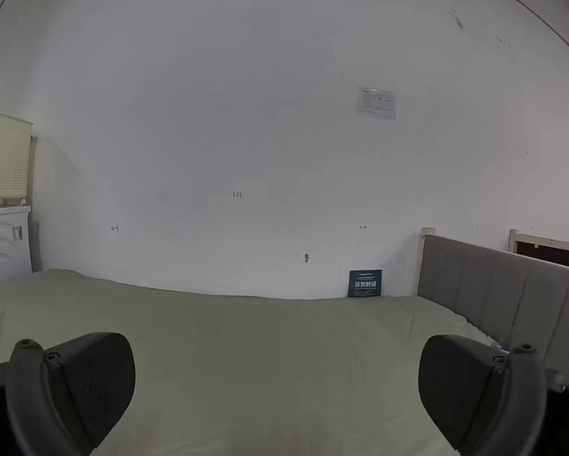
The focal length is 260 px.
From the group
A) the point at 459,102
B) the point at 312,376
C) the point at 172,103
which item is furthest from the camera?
the point at 459,102

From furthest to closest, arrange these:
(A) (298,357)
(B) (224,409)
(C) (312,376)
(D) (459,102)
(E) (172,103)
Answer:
1. (D) (459,102)
2. (E) (172,103)
3. (A) (298,357)
4. (C) (312,376)
5. (B) (224,409)

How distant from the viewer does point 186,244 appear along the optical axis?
1157 millimetres

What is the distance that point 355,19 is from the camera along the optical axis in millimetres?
1084

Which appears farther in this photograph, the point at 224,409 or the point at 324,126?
the point at 324,126

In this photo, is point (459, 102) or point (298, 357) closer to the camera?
point (298, 357)

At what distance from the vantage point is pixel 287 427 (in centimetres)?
41.2

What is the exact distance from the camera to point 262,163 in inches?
45.19

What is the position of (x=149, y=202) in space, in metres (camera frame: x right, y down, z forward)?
(-0.657, -0.116, 1.127)

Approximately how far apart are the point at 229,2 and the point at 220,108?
67.6 centimetres

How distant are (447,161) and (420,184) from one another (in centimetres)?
24.1

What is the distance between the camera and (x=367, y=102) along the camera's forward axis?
1.149 meters

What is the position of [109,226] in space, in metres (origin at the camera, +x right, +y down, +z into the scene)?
(-0.905, 0.008, 1.123)

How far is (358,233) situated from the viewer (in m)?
1.210

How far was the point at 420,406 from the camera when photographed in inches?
16.95

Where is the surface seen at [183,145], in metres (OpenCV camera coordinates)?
(-0.482, -0.386, 1.113)

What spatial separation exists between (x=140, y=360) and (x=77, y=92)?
1480 mm

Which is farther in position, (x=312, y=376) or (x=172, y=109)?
(x=172, y=109)

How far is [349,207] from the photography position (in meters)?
1.195

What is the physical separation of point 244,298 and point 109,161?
0.970 meters

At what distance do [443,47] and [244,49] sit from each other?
1237mm

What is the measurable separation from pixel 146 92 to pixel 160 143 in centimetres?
30.0

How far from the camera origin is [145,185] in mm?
1118
